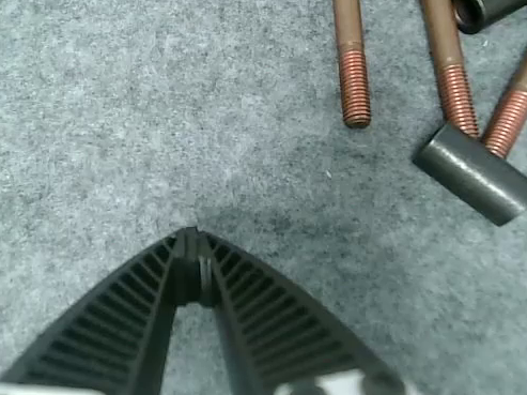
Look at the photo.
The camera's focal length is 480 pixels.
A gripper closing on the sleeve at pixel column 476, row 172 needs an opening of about 17 millimeters.
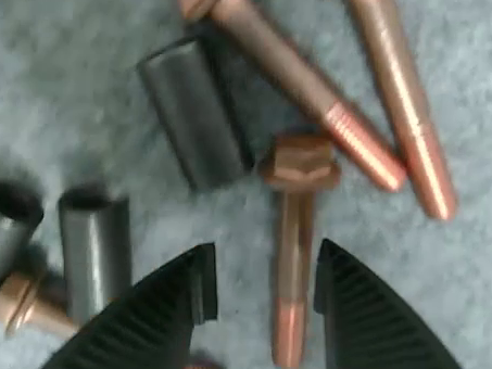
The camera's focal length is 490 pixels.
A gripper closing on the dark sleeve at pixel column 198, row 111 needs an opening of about 17 millimeters.
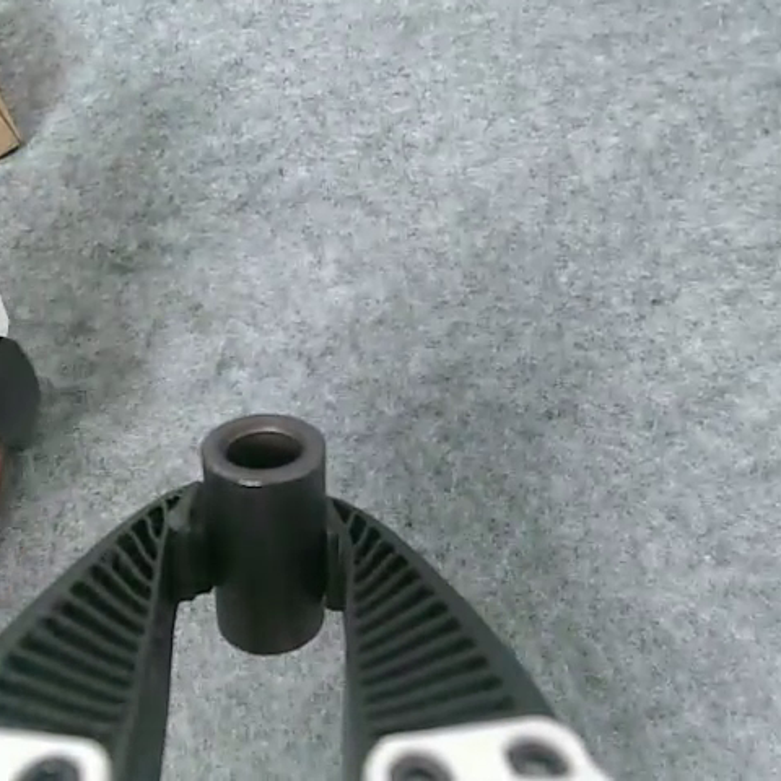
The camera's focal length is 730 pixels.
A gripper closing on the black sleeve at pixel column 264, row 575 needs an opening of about 19 millimeters.
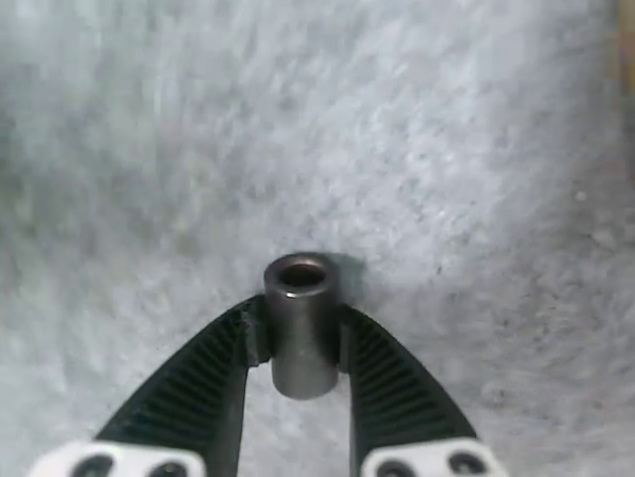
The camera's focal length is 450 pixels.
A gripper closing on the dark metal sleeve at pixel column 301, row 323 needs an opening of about 18 millimeters.
